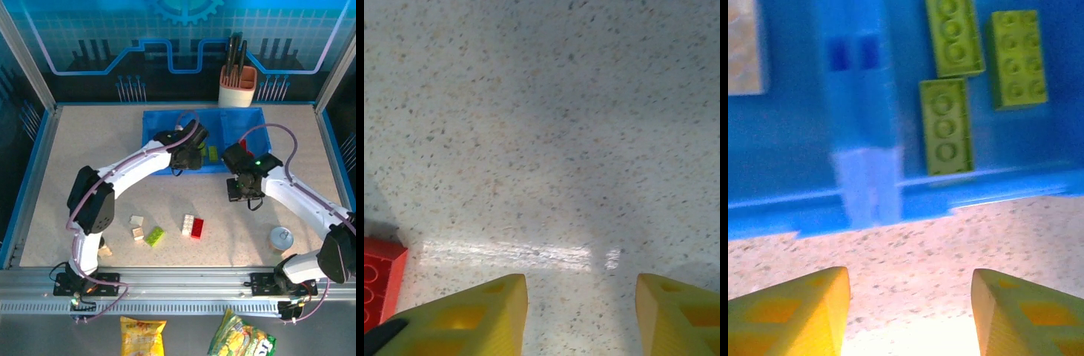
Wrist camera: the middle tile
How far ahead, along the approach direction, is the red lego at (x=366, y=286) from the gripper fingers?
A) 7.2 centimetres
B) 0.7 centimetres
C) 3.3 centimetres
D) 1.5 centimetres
A)
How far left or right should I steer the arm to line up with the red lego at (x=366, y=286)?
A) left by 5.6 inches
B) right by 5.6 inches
A)
